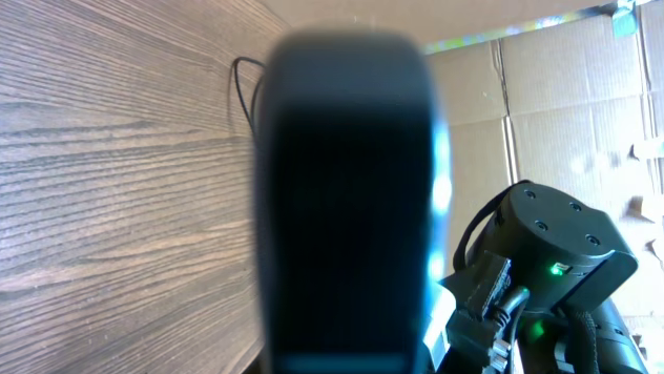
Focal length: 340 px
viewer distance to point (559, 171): 0.879 m
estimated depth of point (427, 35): 0.858 m
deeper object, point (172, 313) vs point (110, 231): point (172, 313)
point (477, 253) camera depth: 0.209 m
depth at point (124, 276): 0.295 m
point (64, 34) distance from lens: 0.274 m
